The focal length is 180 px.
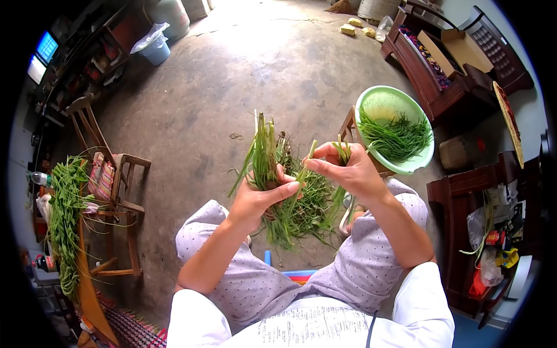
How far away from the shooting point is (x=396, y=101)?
1.808ft

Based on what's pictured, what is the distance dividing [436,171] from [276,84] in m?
1.193

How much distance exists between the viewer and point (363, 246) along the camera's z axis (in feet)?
1.336

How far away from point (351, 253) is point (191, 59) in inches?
62.59

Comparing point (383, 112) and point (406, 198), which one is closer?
point (406, 198)

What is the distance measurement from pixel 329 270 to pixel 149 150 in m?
1.178

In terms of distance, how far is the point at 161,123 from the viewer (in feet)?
3.168

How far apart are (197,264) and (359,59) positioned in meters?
1.455

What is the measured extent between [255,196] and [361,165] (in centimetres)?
15.3

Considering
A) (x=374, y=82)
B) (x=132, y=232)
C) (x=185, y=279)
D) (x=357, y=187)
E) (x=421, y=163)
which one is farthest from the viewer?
(x=374, y=82)

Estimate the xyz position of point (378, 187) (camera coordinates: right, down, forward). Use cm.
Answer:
(13.4, 1.8, 21.9)

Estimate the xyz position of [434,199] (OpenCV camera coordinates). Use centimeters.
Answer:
(90.1, 14.6, 75.2)

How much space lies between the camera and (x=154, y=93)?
101.8cm

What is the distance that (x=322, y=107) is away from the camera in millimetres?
936

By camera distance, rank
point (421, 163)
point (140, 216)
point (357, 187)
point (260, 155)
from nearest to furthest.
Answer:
1. point (357, 187)
2. point (260, 155)
3. point (421, 163)
4. point (140, 216)

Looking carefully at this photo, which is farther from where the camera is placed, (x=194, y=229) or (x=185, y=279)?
(x=194, y=229)

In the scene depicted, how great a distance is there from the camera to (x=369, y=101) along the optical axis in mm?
557

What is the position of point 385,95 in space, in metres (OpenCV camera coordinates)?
(0.399, -0.300, 0.551)

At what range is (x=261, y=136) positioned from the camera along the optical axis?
0.767 feet

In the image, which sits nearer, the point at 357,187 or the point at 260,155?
the point at 357,187

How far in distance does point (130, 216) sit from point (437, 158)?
2.069 metres

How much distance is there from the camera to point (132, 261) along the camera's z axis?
70.8cm

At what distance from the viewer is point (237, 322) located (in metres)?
0.364
